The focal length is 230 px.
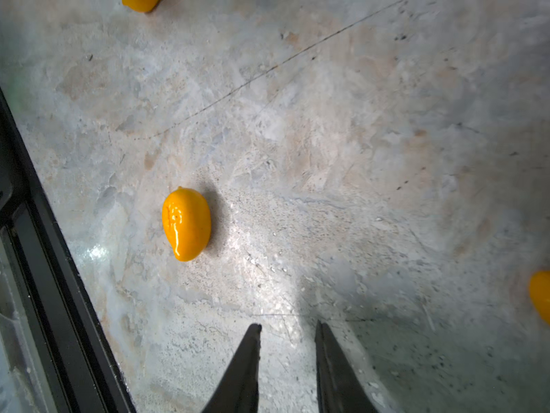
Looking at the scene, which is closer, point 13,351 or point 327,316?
point 327,316

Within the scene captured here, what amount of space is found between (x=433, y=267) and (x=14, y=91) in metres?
0.379

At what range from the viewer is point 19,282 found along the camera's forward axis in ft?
0.647

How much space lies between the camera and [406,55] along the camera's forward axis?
119mm

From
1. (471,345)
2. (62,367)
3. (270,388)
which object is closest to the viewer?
(471,345)

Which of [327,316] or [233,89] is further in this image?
[233,89]

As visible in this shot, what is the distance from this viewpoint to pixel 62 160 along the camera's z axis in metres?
0.202

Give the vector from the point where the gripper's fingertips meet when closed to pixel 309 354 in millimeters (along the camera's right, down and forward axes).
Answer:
(14, 21, 24)

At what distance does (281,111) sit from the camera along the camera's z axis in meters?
0.139

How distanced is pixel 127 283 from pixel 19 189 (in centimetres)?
13.7

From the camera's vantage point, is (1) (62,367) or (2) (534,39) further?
(1) (62,367)

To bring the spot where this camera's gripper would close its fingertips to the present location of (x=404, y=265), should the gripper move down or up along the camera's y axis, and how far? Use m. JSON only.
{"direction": "up", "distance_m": 0.024}

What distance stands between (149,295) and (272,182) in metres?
0.108

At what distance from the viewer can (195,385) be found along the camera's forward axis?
139 millimetres

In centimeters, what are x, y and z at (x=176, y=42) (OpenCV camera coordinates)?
(-7.2, -11.3, 17.3)

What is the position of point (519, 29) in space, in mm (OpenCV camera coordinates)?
(115, -78, 103)

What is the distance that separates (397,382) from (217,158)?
14.7 cm

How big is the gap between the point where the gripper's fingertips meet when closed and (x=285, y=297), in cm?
3.1

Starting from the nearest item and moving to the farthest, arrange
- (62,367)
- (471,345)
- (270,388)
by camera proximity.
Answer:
(471,345) < (270,388) < (62,367)

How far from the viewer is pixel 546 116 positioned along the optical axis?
0.097 m

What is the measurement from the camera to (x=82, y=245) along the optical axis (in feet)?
0.601

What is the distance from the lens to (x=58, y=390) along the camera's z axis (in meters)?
0.170

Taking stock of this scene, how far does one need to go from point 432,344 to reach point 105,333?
0.202 m

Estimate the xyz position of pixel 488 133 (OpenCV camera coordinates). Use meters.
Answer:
(0.099, -0.032, 0.103)

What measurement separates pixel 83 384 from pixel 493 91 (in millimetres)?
291

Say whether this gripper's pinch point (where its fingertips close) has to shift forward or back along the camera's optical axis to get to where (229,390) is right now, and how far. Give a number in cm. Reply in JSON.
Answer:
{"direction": "back", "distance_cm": 3.0}

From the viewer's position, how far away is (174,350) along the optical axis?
5.75 inches
